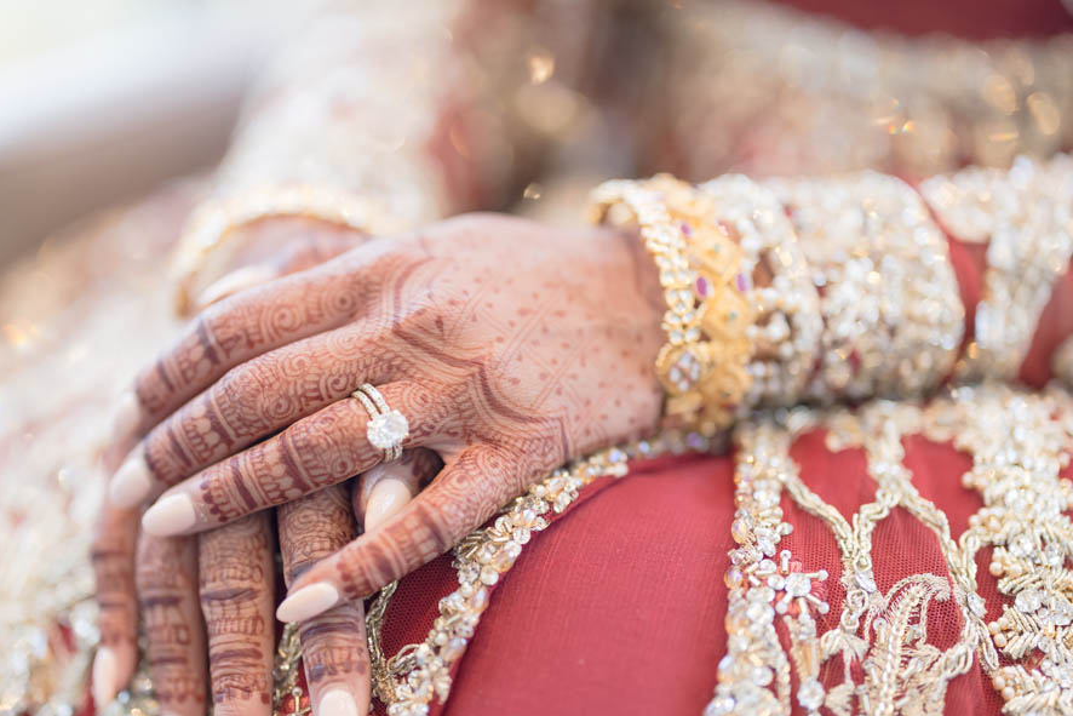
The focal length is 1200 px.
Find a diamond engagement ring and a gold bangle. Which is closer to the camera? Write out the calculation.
Diamond engagement ring: at (383, 422), depth ≈ 30.9 cm
Gold bangle: at (689, 298), depth ≈ 35.0 cm
Comparison: 30.9 < 35.0
Answer: diamond engagement ring
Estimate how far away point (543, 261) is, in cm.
35.4
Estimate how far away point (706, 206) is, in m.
0.367
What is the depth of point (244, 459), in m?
0.313
